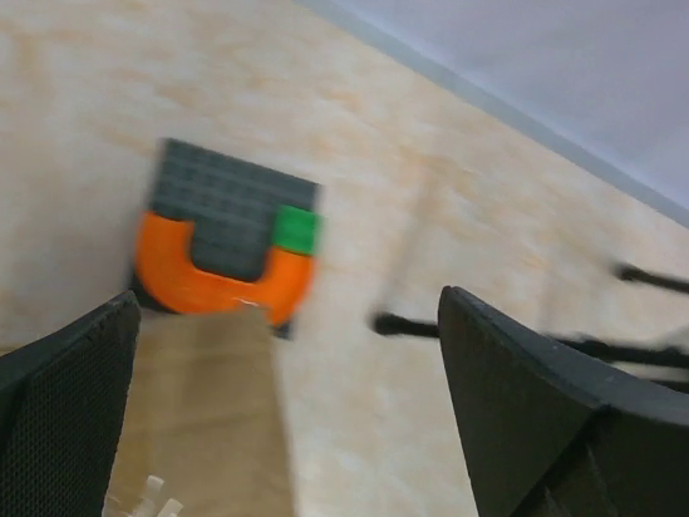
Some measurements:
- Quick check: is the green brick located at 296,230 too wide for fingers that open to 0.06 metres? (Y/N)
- N.
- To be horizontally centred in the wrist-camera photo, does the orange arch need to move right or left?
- Right.
